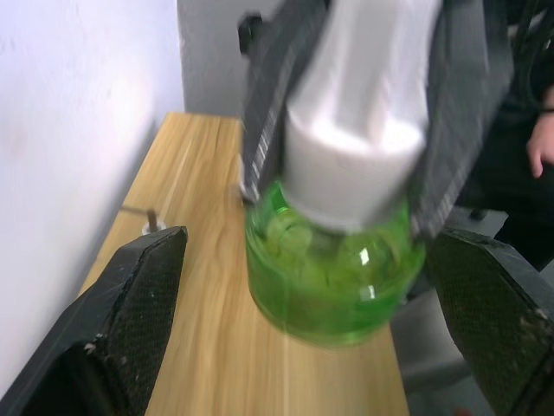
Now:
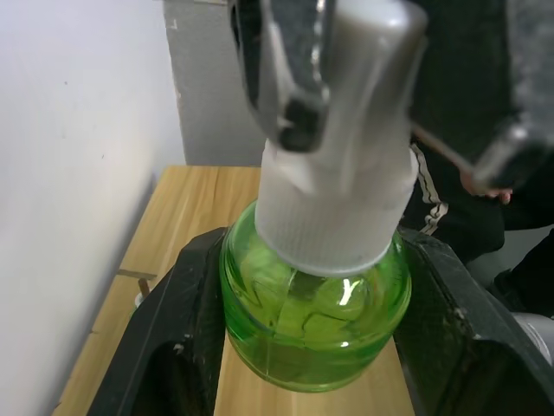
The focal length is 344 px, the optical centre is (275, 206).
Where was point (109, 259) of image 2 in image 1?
[111, 197]
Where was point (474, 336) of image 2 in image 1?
moved
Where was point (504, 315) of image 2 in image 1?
on the gripper
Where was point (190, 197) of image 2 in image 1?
[192, 143]
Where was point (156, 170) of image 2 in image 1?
[157, 116]
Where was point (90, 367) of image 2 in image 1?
hidden
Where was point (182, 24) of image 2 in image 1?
out of view
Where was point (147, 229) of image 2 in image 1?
[149, 171]
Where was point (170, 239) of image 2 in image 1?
[172, 182]
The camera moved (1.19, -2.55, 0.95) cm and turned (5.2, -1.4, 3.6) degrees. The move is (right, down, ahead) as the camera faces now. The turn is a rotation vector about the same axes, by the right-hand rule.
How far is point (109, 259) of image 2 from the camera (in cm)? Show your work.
In image 1: (111, 197)
Lens distortion: small
Without the rotation = (111, 197) rotated by (-5.2, 1.4, -3.6) degrees = (121, 238)
Disparity in y = 238 − 259 = -21 px
Pixels from centre = 238 − 206 = 32 px
Depth = (focal length × move down − pixels from centre × move ahead) ÷ disparity = (344 × (-2.55) − 32 × 0.95) ÷ (-21) = (-877.2 − 30.4) ÷ (-21) = -907.6 ÷ (-21) = 43.2 cm
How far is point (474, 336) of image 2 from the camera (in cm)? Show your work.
In image 1: it moved, so can't triangulate
Depth by eye ≈ 5.6 cm
